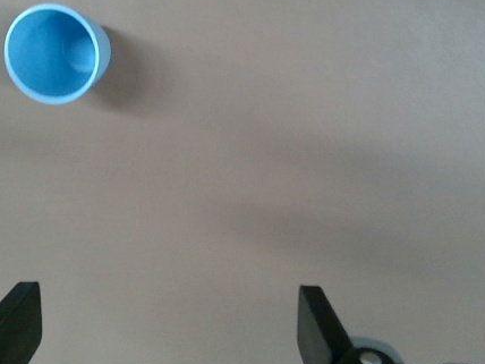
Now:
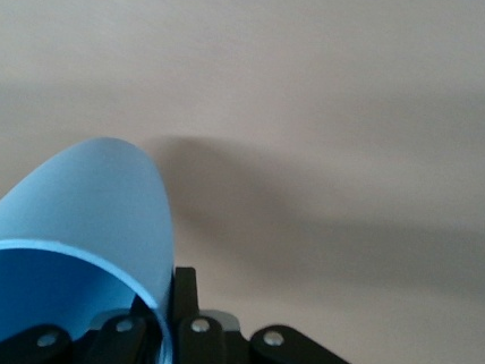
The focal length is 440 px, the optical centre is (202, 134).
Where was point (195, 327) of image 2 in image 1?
on the gripper
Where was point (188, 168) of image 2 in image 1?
hidden
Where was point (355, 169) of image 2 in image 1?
[158, 28]
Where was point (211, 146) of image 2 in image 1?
[82, 1]
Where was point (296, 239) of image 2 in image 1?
[121, 64]
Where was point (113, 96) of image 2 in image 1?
out of view
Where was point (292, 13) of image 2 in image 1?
out of view
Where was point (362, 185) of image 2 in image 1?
[160, 38]
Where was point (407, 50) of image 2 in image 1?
out of view
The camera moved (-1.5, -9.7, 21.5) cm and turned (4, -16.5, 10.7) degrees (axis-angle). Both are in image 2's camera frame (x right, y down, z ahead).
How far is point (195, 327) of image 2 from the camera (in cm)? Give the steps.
Same point in image 1: it moves with the camera, so can't triangulate
Depth ≈ 11.7 cm
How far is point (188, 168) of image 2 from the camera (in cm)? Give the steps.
Same point in image 1: hidden, so can't triangulate
Depth ≈ 26.3 cm
